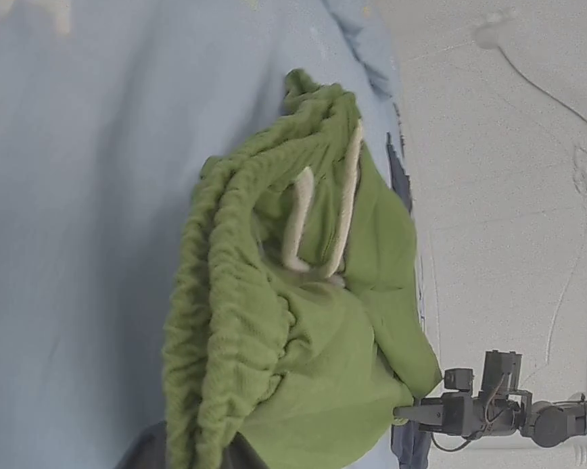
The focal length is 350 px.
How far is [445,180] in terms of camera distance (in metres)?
1.11

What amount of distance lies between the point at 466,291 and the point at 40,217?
1068 millimetres

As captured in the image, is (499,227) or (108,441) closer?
(108,441)

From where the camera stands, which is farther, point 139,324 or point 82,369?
point 139,324

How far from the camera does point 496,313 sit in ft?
3.03

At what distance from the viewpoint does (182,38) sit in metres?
0.16

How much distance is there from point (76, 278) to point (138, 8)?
12.7 centimetres

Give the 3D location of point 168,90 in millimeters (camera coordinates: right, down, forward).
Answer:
(-53, -66, 144)

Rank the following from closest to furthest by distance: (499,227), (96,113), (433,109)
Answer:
(96,113), (499,227), (433,109)

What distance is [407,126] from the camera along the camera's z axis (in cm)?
122.3

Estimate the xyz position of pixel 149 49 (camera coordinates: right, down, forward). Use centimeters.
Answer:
(-6.0, -8.4, 13.6)

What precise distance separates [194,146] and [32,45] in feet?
0.28

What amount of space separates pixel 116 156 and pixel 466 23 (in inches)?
62.57

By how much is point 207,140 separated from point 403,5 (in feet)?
5.73

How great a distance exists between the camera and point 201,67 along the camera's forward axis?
0.568ft

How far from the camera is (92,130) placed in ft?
0.33

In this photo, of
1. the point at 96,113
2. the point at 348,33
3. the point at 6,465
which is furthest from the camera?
the point at 348,33

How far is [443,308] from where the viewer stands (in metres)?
0.99

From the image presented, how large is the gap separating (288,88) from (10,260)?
0.26 meters

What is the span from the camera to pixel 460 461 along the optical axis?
32.03 inches

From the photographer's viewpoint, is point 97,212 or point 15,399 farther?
point 97,212

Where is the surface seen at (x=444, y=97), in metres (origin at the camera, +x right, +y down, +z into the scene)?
(0.541, -0.466, 1.190)

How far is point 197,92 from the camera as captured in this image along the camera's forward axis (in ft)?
0.55
